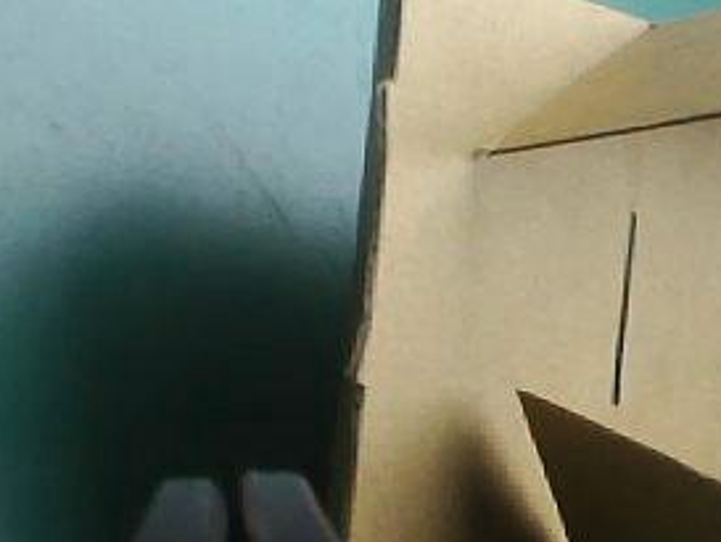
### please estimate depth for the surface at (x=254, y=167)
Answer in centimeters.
Roughly 37.5 cm from the viewpoint.

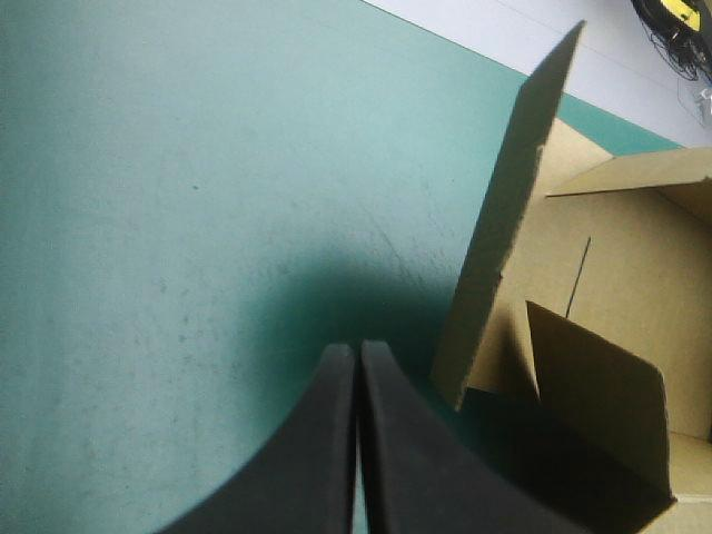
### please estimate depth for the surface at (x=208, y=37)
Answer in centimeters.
Roughly 35.8 cm from the viewpoint.

